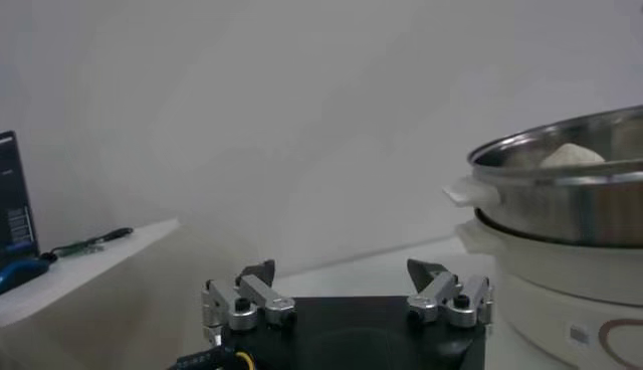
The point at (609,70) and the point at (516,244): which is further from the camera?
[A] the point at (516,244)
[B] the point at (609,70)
B
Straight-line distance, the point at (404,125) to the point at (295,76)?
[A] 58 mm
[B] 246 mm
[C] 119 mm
B
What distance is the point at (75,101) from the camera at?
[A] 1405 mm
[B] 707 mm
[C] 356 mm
B
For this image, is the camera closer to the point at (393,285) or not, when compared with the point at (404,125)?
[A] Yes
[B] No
A
